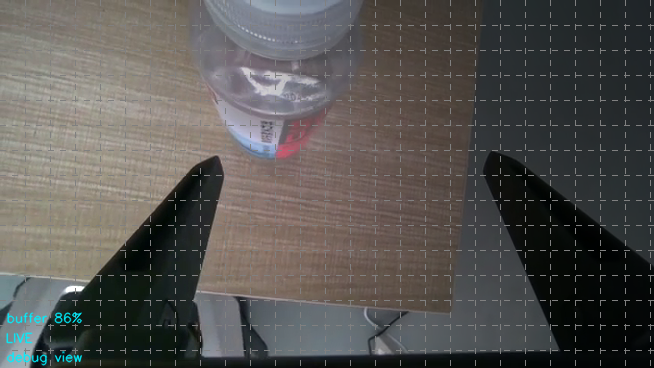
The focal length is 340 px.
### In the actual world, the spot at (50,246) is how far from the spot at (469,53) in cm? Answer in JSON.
{"answer_cm": 37.0}

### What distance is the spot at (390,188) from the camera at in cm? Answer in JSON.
{"answer_cm": 28.1}

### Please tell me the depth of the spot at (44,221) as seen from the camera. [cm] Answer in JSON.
{"answer_cm": 22.9}

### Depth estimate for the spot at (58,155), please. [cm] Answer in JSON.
{"answer_cm": 23.4}

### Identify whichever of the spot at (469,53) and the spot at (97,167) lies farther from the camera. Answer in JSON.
{"answer": "spot at (469,53)"}

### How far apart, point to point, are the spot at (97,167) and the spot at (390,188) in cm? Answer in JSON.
{"answer_cm": 22.3}

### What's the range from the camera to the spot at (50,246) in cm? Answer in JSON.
{"answer_cm": 22.9}

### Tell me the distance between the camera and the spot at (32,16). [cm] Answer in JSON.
{"answer_cm": 23.7}

